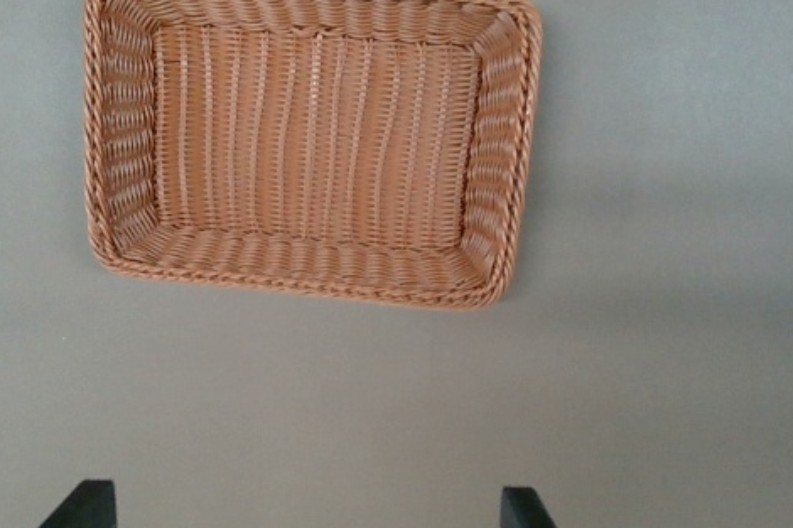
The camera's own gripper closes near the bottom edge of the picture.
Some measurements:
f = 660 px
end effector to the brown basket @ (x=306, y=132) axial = 40.9 cm.
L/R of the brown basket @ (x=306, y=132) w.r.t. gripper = Left.
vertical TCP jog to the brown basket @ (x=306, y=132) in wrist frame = Up by 14.9 cm.
